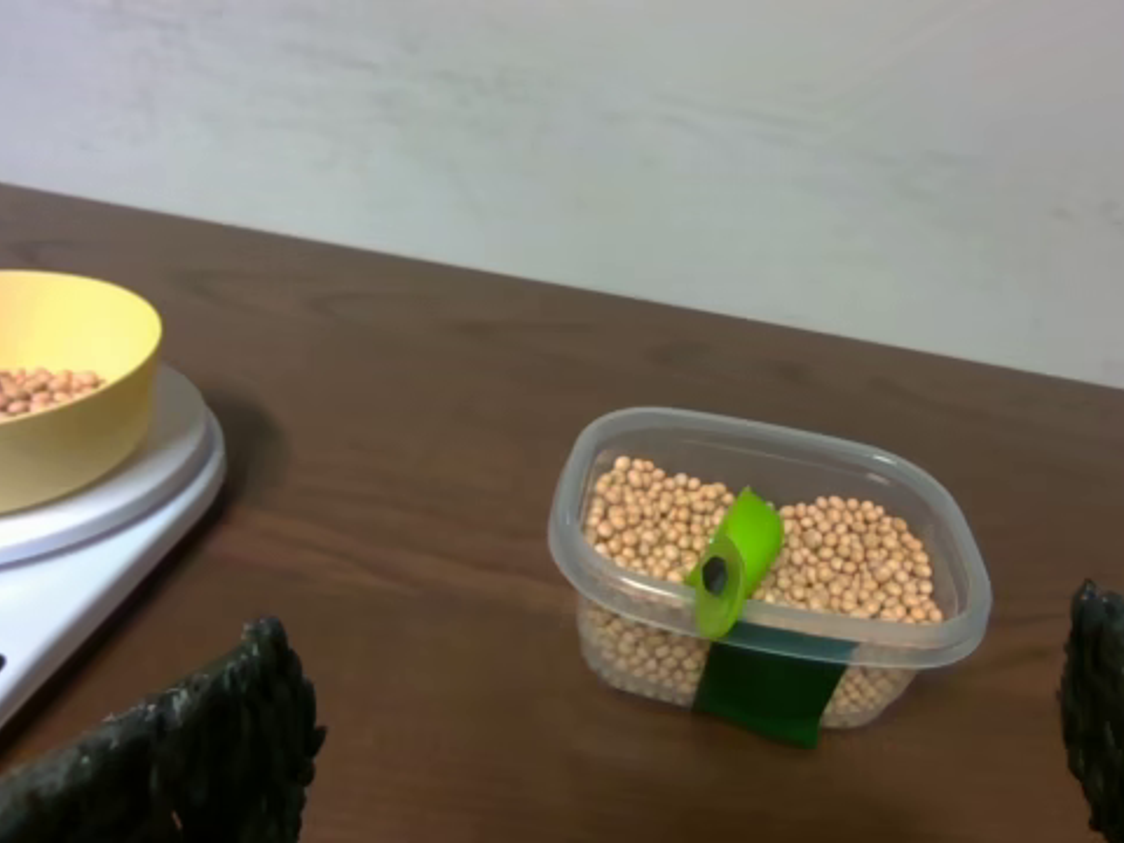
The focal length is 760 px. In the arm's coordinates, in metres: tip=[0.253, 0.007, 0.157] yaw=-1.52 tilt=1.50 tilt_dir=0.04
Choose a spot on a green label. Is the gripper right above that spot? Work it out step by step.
Green label: pixel (766, 687)
Where the gripper would land: below the image
Offset right in the image: about 0.057 m
Offset up in the image: about 0.122 m
Image right, in the arm's axes = (cos(yaw), sin(yaw)) = (cos(-1.52), sin(-1.52)) = (0.051, -0.999)
Image up, in the arm's axes = (-sin(yaw), cos(yaw)) = (0.999, 0.051)
Move = offset right * image right + offset up * image up = 0.057 * (0.051, -0.999) + 0.122 * (0.999, 0.051) = (0.125, -0.051) m
Goal = tip + move = (0.253, 0.007) + (0.125, -0.051) = (0.378, -0.044) m
Distance to move = sqrt(0.125^2 + (-0.051)^2) = 0.135 m
Lined up (within 0.02 m)? 0.135 >= 0.02, so no
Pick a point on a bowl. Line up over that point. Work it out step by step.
Bowl: pixel (29, 385)
Where the gripper would land: below the image
Offset right in the image: about -0.244 m
Offset up in the image: about 0.204 m
Image right, in the arm's axes = (cos(yaw), sin(yaw)) = (cos(-1.52), sin(-1.52)) = (0.051, -0.999)
Image up, in the arm's axes = (-sin(yaw), cos(yaw)) = (0.999, 0.051)
Move = offset right * image right + offset up * image up = -0.244 * (0.051, -0.999) + 0.204 * (0.999, 0.051) = (0.191, 0.254) m
Goal = tip + move = (0.253, 0.007) + (0.191, 0.254) = (0.444, 0.261) m
Distance to move = sqrt(0.191^2 + 0.254^2) = 0.318 m
Lined up to begin with (within 0.02 m)? 0.318 >= 0.02, so no
